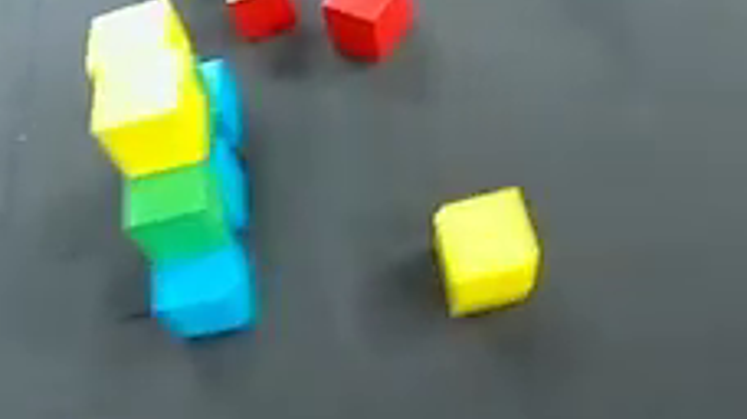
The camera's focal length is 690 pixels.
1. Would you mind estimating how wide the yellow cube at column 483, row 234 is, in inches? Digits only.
1.4
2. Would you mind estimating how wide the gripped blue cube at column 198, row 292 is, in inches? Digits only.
1.6
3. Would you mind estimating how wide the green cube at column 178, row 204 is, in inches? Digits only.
1.4
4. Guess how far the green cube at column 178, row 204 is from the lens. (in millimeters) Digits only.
240
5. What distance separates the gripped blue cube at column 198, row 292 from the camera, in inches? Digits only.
10.0
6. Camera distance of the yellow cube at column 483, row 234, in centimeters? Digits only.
25.4
